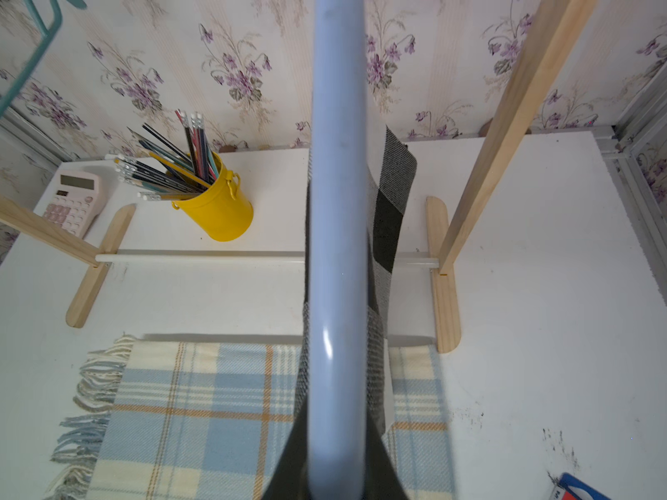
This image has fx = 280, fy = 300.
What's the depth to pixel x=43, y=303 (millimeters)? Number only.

495

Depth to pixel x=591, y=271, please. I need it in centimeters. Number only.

38.4

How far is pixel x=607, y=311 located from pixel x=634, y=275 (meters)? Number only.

0.065

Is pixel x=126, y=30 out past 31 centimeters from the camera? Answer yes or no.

Yes.

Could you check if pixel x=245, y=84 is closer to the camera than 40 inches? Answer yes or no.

Yes.

